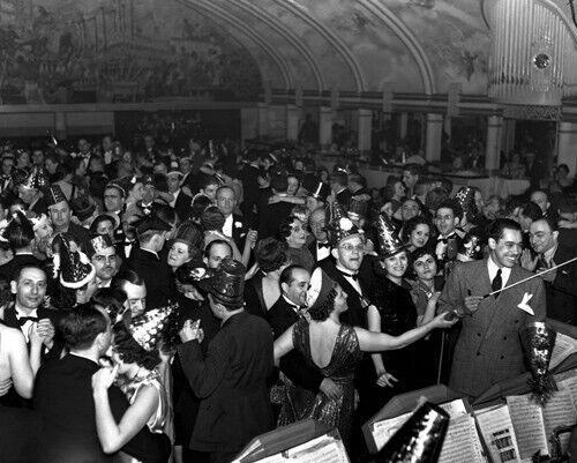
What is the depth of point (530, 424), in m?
4.211
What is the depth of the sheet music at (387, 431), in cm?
376.7
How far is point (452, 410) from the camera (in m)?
3.969
